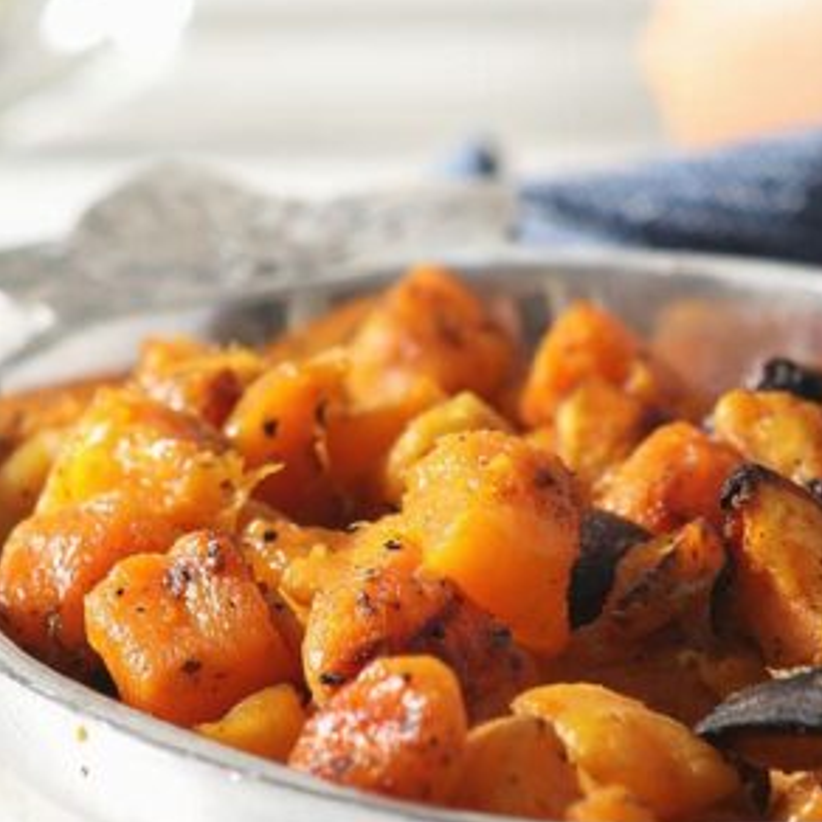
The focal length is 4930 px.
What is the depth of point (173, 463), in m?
0.579
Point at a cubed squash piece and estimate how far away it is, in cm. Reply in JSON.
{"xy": [403, 623], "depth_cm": 52.8}
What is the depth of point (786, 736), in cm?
51.9
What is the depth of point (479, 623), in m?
0.534
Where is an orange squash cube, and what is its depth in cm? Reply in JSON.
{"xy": [190, 629], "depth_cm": 54.0}
